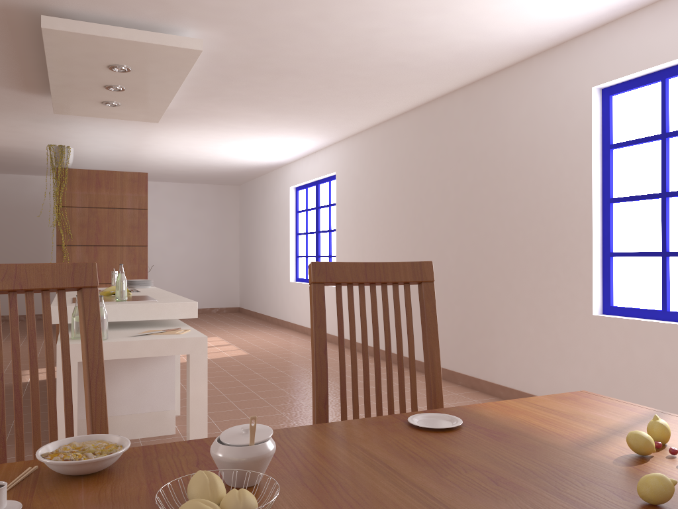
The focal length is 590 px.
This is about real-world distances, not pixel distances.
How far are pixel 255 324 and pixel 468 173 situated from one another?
216 inches

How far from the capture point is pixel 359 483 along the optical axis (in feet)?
2.83

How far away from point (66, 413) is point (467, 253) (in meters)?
4.02

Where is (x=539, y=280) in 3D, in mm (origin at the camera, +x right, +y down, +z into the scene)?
(1407, 183, 4110)

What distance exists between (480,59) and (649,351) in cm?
228

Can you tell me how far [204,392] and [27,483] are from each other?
2358 millimetres

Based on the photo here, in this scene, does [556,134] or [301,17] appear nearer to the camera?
[301,17]

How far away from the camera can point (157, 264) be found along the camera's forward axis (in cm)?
1098

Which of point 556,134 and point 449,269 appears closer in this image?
point 556,134

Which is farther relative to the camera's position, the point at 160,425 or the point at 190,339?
the point at 160,425

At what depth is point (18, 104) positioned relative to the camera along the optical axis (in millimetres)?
5456

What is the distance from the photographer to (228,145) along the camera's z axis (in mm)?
7458

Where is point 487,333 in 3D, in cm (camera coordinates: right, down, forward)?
(117, 62, 463)

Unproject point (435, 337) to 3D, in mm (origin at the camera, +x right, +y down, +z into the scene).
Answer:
(250, 214, 1521)

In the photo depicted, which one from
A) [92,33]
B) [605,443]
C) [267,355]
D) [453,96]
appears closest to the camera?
[605,443]

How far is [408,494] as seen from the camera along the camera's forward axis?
0.82 metres

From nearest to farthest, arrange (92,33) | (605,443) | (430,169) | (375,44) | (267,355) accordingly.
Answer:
(605,443)
(92,33)
(375,44)
(430,169)
(267,355)

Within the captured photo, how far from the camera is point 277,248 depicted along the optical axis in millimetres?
9425

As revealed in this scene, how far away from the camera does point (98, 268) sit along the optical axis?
6.19 m

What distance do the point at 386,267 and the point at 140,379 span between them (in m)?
2.45

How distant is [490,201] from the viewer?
4602 millimetres

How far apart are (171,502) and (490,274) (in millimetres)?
4055

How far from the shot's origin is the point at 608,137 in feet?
12.1
